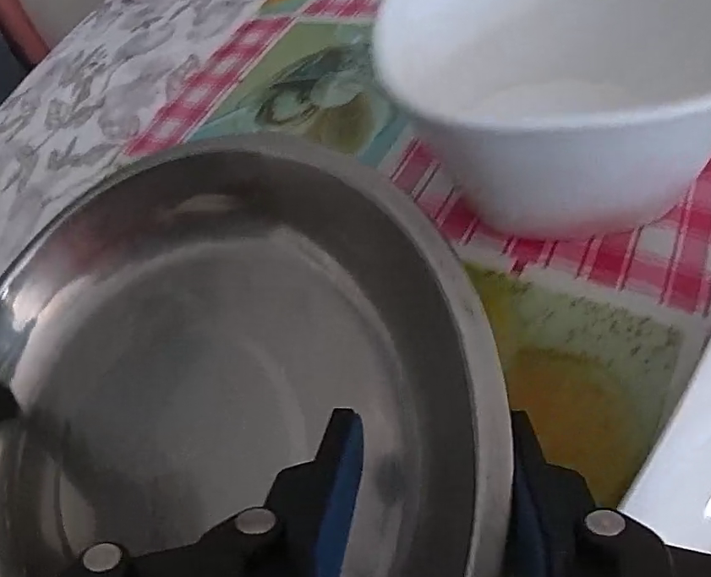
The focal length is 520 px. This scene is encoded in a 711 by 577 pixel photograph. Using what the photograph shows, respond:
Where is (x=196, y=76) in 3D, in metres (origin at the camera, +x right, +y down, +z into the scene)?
(-0.101, -0.129, 0.290)

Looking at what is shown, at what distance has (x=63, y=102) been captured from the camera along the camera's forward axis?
0.360 meters

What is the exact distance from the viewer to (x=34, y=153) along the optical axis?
0.330 m

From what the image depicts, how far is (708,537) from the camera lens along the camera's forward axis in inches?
3.58

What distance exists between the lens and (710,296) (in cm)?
12.8

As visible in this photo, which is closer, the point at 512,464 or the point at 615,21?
the point at 512,464

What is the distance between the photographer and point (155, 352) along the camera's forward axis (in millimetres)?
180

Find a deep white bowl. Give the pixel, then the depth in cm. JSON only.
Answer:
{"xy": [571, 89], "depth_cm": 18.3}

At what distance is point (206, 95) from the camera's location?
0.892 feet

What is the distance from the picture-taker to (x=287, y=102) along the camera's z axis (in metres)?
0.240

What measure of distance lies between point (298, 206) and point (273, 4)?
224 millimetres

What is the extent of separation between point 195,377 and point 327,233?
0.066m

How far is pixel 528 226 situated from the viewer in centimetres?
14.9

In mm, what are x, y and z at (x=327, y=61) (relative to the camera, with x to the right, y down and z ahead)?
(-17, -116, 249)

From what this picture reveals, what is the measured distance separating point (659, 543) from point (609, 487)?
56 millimetres

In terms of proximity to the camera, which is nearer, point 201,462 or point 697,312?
point 697,312

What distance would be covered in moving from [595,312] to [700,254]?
1.63 inches

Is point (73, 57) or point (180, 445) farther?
point (73, 57)
